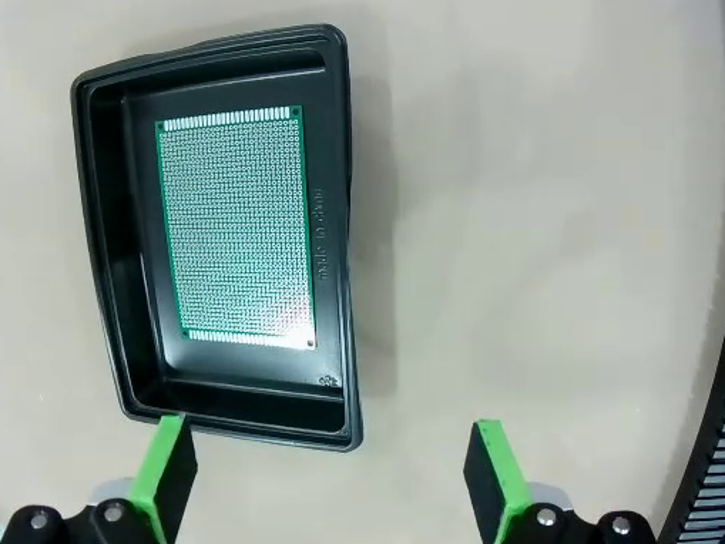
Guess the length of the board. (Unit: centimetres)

Around 11.9 cm long.

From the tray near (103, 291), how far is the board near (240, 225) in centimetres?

Around 8.0 cm.

